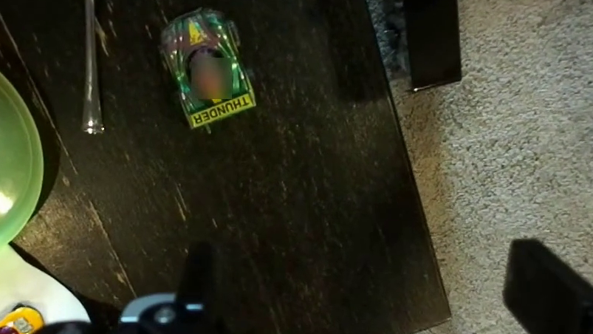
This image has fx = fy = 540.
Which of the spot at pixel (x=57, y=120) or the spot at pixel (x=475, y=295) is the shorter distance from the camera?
The spot at pixel (x=57, y=120)
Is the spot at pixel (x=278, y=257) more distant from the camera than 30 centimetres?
Yes
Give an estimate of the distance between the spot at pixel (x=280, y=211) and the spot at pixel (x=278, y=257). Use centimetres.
4.2 centimetres
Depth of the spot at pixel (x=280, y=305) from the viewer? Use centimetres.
48.3 centimetres
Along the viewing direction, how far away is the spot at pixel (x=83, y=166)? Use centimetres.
43.3 centimetres
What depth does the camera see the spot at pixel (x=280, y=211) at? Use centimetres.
46.4 centimetres
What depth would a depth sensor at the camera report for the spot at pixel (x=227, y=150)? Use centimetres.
44.5 centimetres
